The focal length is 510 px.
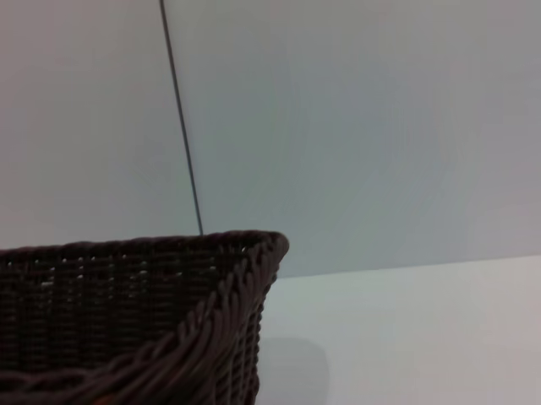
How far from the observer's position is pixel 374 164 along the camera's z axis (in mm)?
467

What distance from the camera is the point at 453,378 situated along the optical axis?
31.7cm

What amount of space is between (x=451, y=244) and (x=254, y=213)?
0.189 m

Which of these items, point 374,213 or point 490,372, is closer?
point 490,372

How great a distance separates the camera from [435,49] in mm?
423

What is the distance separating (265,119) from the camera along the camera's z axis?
1.532 ft

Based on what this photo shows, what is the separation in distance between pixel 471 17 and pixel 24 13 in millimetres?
380

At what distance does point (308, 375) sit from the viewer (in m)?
0.345

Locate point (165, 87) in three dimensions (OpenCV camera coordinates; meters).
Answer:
(-0.100, -0.105, 0.463)

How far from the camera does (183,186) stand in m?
0.491

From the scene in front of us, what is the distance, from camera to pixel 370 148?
1.515 feet

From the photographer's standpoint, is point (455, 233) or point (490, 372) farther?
point (455, 233)

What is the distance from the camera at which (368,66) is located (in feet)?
1.431

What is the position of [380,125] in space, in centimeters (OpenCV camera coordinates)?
(9.2, -6.9, 45.3)

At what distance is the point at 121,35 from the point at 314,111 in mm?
182

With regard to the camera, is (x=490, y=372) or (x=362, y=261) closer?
(x=490, y=372)

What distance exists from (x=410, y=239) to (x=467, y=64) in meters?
0.164

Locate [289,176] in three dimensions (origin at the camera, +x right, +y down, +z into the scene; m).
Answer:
(0.013, -0.026, 0.484)

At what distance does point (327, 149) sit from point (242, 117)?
8.4cm

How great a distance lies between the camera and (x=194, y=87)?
46.5 cm

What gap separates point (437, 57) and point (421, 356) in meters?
0.240
